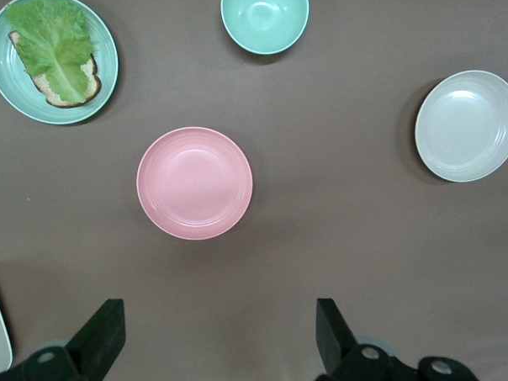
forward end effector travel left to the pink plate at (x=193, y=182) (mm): 422
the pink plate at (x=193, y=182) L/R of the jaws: left
